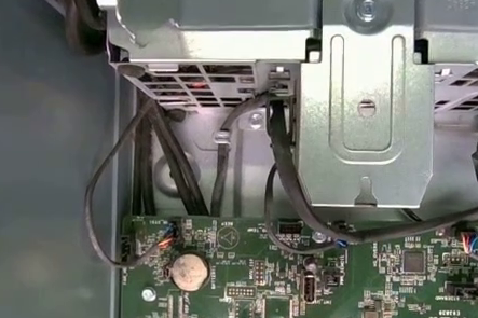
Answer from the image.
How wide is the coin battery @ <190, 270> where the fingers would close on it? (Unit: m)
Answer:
roughly 0.021m
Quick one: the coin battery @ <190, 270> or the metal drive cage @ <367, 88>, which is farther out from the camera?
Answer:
the coin battery
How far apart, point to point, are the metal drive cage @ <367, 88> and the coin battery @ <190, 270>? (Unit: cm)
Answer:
roughly 13.5cm
